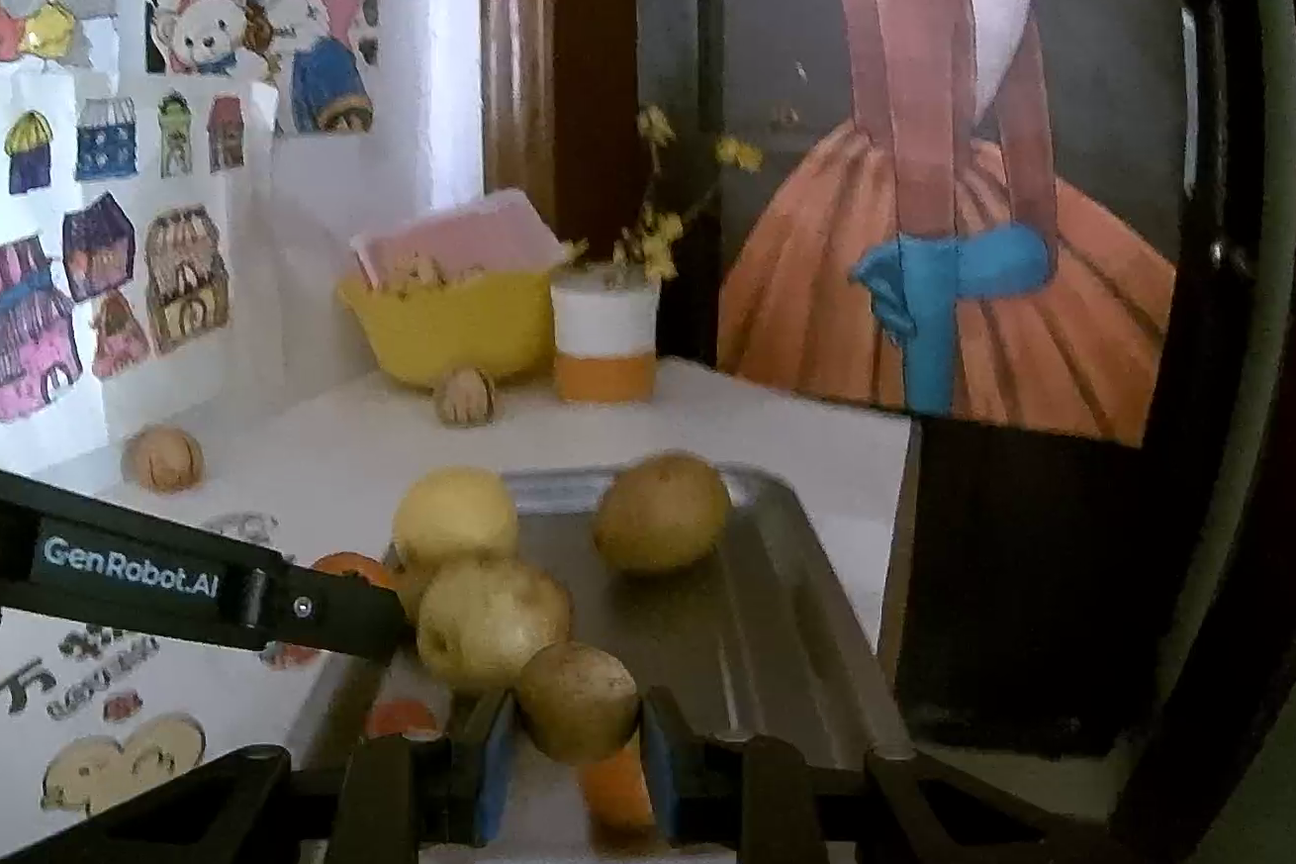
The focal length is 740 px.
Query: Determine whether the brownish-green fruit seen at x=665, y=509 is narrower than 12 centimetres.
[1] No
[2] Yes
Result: 2
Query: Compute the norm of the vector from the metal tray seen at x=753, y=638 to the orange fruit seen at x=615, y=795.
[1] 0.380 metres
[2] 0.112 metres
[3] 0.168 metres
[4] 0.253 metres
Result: 2
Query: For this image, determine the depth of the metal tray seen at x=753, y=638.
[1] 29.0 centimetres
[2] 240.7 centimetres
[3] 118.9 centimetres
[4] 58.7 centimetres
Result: 1
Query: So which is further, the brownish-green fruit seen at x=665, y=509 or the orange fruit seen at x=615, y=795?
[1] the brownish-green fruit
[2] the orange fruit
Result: 1
